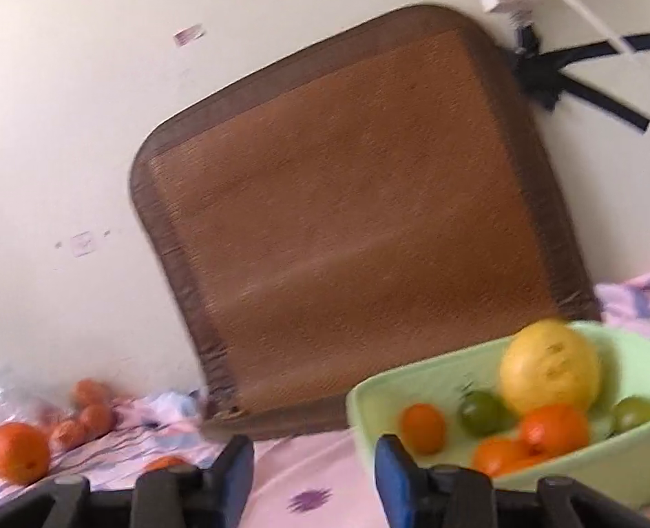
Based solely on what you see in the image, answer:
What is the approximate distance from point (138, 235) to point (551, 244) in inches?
16.42

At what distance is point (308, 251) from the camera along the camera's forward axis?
1.569ft

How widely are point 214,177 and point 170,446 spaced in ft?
0.857

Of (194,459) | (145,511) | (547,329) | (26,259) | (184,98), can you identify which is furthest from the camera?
(26,259)

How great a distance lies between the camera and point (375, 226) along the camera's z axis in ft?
1.502

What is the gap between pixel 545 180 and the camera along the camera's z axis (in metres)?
0.413

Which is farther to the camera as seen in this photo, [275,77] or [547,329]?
[275,77]

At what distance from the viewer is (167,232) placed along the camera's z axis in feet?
1.693

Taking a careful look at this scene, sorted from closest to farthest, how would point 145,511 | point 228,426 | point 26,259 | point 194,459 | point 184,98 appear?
1. point 145,511
2. point 194,459
3. point 228,426
4. point 184,98
5. point 26,259

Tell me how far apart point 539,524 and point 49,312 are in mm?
636

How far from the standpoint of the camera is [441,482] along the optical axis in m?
0.097

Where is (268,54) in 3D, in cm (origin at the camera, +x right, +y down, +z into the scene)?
(-5.4, -20.7, 47.5)

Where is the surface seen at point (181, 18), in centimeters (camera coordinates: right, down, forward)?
(-14.8, -26.4, 48.7)

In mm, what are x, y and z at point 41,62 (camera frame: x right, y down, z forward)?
(-343, -258, 531)

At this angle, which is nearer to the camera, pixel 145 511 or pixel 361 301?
pixel 145 511

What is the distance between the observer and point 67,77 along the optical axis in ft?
1.725

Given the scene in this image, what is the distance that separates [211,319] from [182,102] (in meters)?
0.227

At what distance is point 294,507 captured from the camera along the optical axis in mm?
281

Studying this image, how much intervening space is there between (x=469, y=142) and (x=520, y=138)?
4.6cm

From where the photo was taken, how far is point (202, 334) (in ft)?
1.727

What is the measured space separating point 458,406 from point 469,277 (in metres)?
0.154

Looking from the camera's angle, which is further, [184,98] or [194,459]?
[184,98]

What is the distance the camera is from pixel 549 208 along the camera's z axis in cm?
41.5
